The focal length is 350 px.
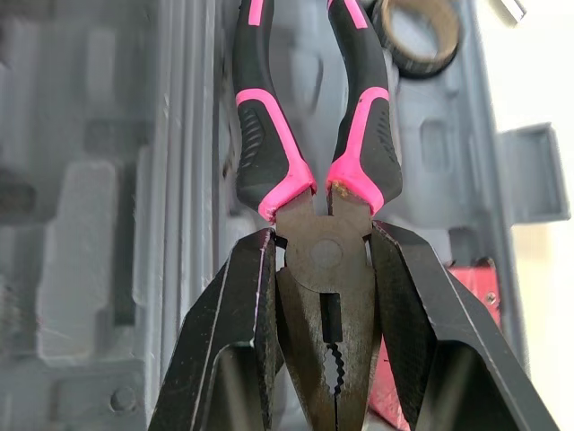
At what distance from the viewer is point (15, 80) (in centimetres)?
12.4

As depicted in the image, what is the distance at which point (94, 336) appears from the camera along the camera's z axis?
119 millimetres

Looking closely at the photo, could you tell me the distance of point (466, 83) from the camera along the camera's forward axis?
0.515 feet

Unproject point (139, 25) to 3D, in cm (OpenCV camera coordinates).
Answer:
(-5.9, -7.6, 14.1)

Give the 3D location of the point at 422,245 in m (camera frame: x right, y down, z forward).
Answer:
(0.029, 0.007, 0.075)

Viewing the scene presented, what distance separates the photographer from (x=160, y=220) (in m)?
0.12

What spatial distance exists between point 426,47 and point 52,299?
18.2 cm

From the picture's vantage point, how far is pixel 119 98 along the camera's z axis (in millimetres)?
137

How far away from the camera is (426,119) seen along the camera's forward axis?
160 millimetres

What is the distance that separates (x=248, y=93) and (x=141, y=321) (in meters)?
0.08

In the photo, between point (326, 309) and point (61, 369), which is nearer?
point (326, 309)

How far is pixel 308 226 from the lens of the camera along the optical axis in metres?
0.09

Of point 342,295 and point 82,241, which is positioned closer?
point 342,295

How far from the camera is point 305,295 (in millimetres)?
83

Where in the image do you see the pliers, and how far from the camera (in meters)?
(326, 260), 0.086 meters

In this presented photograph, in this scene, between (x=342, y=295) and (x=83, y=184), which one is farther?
(x=83, y=184)

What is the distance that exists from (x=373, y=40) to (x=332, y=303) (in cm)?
8.7

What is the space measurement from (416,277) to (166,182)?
9.3 cm
